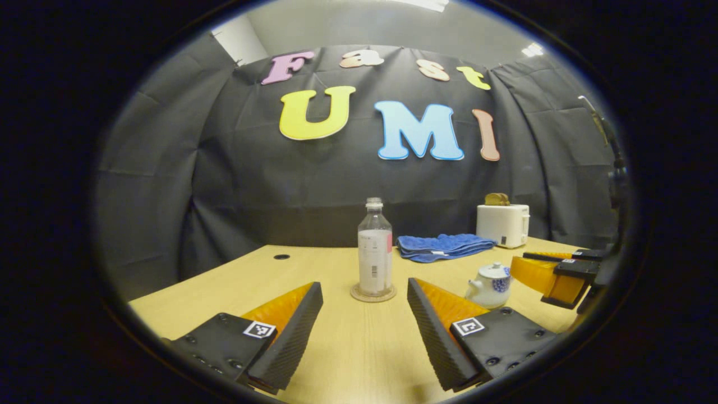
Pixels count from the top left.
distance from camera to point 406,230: 679 mm.
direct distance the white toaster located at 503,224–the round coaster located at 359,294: 583 mm.
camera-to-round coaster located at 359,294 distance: 321 mm.
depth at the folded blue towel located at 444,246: 547 mm.
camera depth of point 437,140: 670 mm.
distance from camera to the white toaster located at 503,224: 503 mm.
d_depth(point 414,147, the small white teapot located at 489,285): 470 mm.
